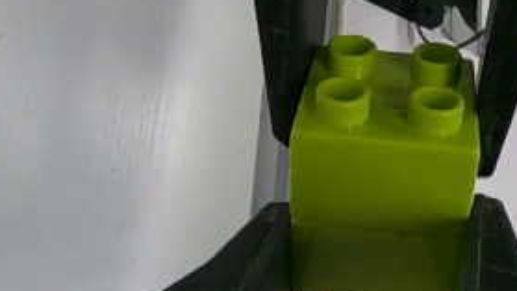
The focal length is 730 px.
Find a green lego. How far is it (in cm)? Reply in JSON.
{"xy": [386, 128], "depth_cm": 12.6}
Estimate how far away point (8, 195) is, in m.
0.31
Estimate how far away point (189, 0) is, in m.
0.38
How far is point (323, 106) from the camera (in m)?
0.12
